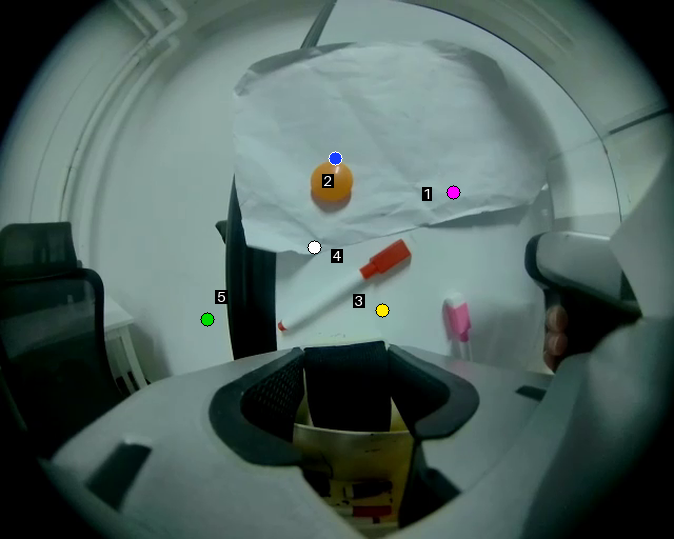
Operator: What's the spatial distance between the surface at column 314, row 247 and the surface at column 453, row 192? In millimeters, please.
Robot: 111
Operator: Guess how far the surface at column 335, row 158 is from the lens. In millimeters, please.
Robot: 101
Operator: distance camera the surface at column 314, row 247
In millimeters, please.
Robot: 109
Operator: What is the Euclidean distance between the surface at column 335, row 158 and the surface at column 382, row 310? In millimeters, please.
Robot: 115
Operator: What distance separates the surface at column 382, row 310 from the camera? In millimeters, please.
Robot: 111
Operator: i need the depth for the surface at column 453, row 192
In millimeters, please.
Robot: 97
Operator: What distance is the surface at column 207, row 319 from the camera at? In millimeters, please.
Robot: 133
